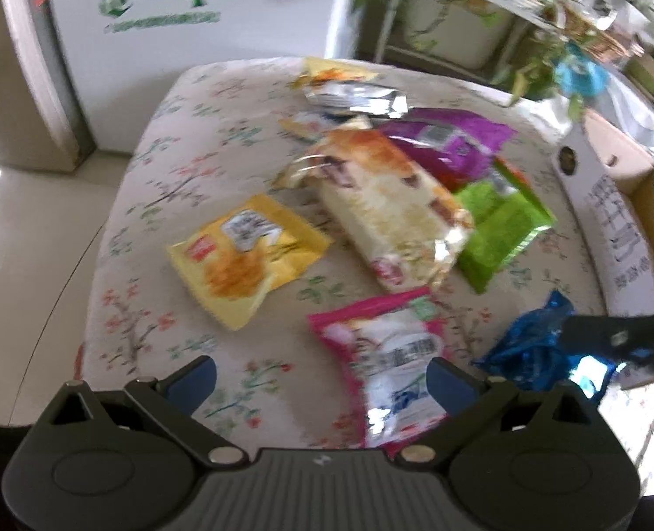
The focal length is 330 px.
How far away from the viewer does the pink-and-white packet at x=382, y=356 sit (millimeters)? Number only.

152

Which is further off, point x=119, y=64 or the long croissant bag at x=387, y=207?

point x=119, y=64

What's the camera's distance to point x=297, y=71 (millimeters)? Number only.

350

The purple packet at x=447, y=141 to the yellow waffle packet at x=247, y=254, how far (millimeters)? Number only.

145

If you measured straight from point x=338, y=281 to point x=428, y=358 with a ruler, what would you get (millimeters)? Number only.

71

What distance separates the yellow waffle packet at x=247, y=254 from the camera (millimeters)? Number only.

178

Estimate the true distance between the long croissant bag at x=387, y=207 and the pink-and-white packet at x=382, y=356. (in millimeters) Number only.

82

